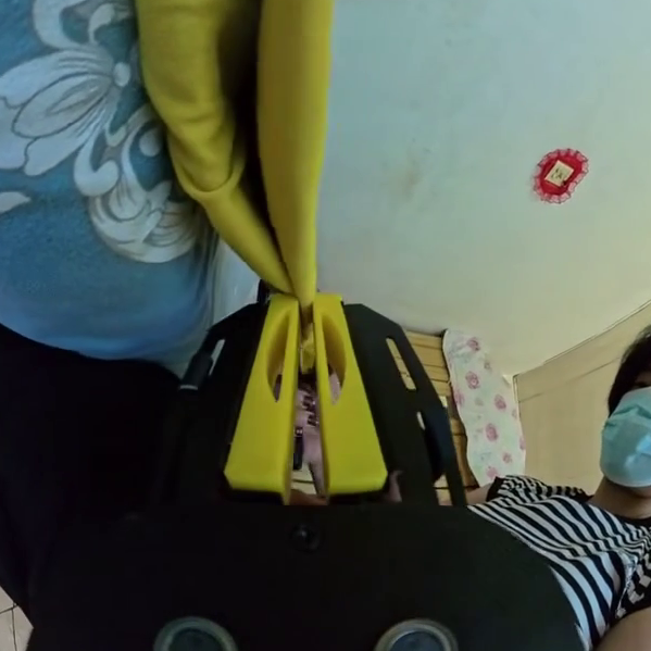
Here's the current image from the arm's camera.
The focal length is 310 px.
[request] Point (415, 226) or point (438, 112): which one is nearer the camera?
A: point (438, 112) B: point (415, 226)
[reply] A
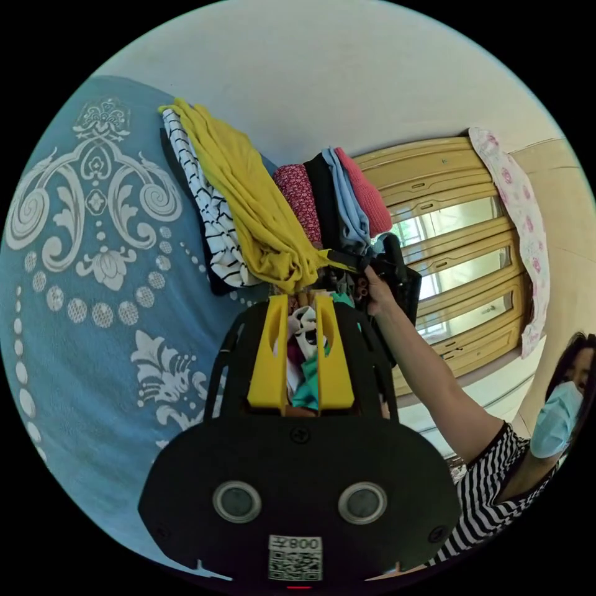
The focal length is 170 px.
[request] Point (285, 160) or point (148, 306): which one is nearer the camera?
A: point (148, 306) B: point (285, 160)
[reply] A
